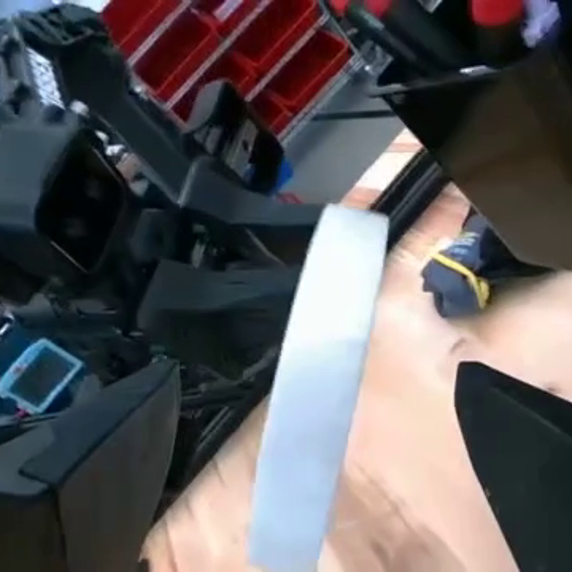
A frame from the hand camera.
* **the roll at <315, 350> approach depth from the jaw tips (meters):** 0.012
